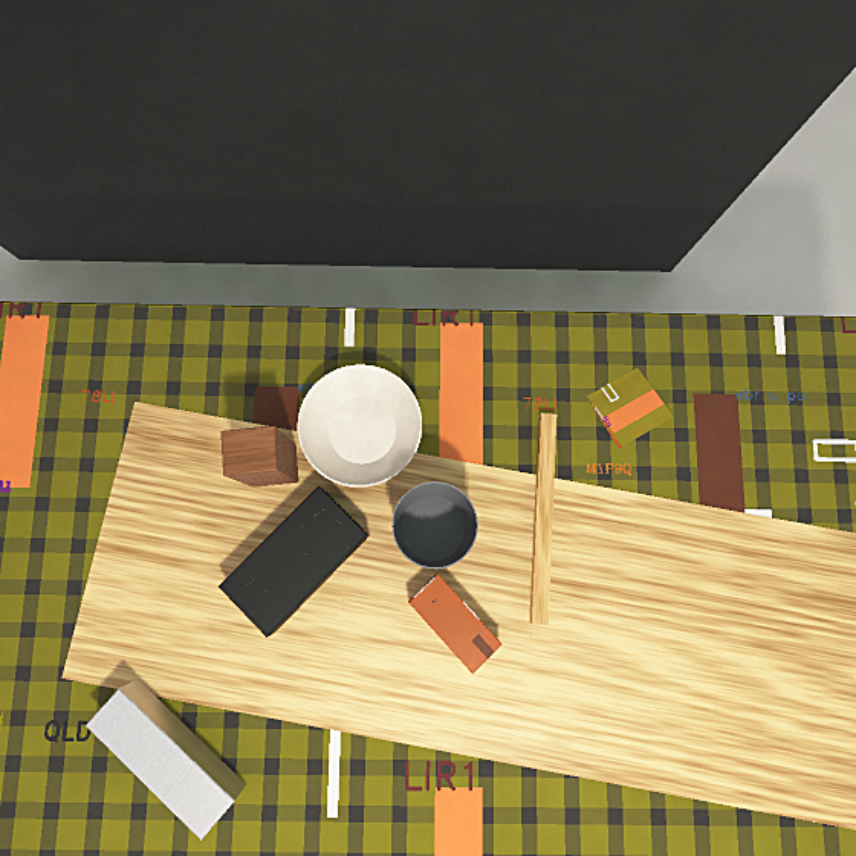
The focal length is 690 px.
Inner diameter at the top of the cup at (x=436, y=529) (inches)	2 inches
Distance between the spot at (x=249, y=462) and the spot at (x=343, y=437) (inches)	4 inches
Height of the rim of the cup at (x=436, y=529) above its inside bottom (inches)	3 inches
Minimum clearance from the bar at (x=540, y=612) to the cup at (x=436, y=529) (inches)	2 inches
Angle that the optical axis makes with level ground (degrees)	80°
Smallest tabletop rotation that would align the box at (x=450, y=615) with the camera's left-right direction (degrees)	47°
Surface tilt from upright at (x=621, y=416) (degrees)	80°
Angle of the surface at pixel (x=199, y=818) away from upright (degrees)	90°
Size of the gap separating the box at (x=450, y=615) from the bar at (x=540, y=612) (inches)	1 inch
